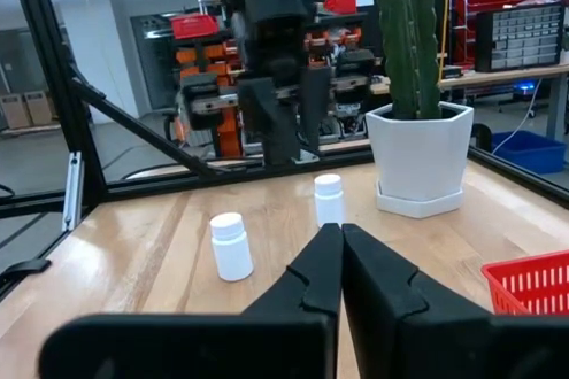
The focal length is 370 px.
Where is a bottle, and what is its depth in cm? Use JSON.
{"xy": [229, 240], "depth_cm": 41.1}
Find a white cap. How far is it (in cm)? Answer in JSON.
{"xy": [329, 187], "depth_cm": 49.5}
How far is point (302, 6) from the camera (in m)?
0.31
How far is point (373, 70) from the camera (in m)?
0.36
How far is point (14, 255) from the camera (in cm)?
249.3
